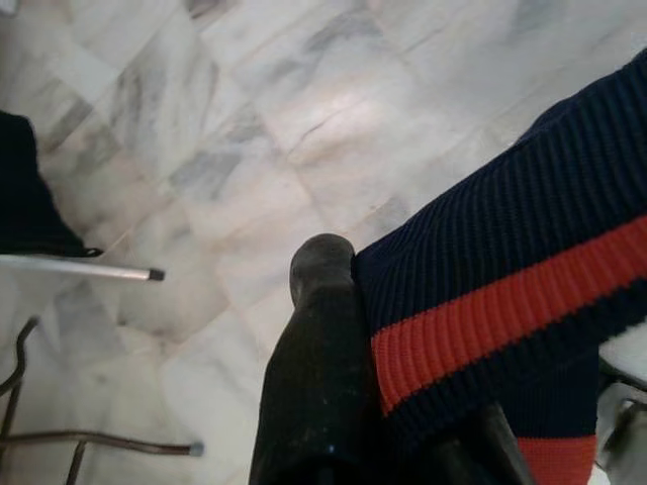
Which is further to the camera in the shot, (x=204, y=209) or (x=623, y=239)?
(x=204, y=209)

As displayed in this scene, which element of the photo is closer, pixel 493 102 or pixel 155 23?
pixel 493 102

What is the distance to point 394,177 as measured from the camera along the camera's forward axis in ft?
2.226

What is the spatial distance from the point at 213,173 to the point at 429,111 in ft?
1.421

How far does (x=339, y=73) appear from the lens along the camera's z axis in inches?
28.49

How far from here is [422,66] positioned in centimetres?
66.4

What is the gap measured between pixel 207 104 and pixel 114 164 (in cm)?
27.4

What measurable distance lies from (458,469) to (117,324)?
0.975m

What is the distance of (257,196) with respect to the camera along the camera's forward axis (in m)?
0.786

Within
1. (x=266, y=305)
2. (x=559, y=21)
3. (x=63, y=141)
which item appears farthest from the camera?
(x=63, y=141)

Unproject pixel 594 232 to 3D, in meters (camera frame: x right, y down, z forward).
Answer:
(0.045, -0.002, 0.068)

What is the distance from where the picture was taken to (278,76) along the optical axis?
2.553 ft

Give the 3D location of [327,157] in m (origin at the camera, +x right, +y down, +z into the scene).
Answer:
(0.003, -0.154, 0.729)

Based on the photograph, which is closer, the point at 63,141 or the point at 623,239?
the point at 623,239

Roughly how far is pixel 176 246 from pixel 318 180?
0.341m

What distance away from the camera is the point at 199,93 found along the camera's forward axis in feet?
2.783

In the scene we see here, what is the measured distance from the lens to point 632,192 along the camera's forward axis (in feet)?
0.217

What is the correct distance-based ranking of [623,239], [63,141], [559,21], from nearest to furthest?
[623,239]
[559,21]
[63,141]

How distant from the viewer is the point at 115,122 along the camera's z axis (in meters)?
0.934

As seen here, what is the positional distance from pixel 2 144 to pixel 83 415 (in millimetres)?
607

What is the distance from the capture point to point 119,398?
0.892 meters

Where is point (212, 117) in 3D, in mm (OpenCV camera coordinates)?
(-230, -258, 834)

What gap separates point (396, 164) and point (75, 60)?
33.91 inches
